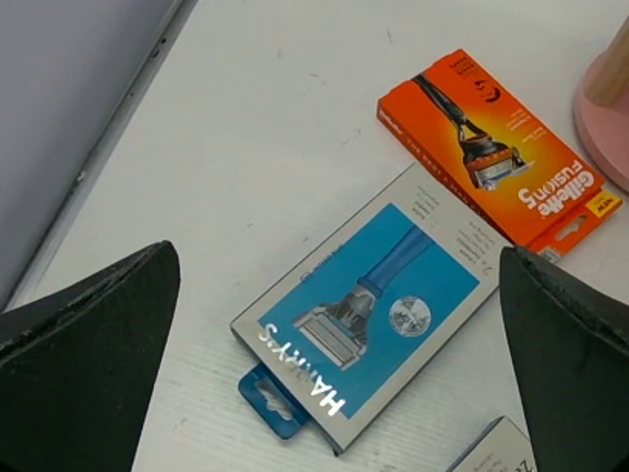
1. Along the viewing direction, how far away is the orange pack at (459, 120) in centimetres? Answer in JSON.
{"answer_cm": 51.1}
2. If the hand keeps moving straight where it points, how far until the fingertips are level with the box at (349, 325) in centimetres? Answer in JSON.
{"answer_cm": 10.6}
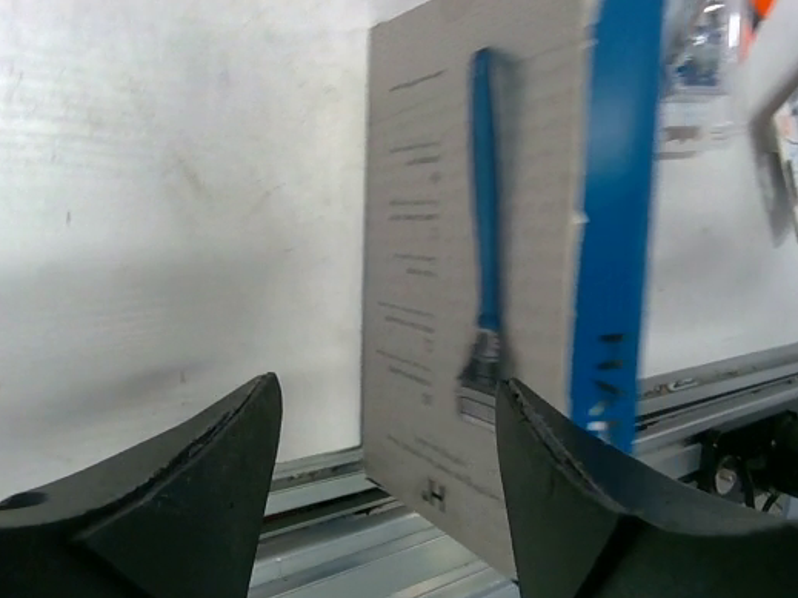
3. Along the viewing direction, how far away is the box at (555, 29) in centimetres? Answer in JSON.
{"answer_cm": 16.3}
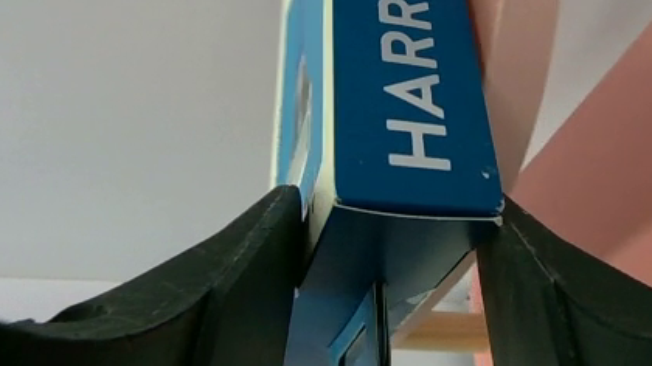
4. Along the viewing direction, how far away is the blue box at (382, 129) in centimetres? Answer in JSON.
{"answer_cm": 12.1}
